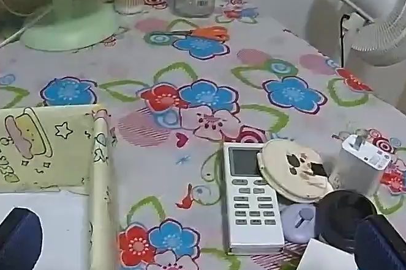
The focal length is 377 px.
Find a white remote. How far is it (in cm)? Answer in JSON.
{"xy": [250, 197], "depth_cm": 31.1}
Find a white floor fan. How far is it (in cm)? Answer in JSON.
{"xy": [388, 14], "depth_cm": 79.7}
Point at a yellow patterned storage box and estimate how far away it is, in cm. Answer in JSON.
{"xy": [45, 167], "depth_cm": 29.1}
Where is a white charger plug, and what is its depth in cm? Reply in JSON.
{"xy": [361, 167], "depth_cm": 30.8}
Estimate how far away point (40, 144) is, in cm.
27.9
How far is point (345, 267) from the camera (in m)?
0.249
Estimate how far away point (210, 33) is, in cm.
60.7
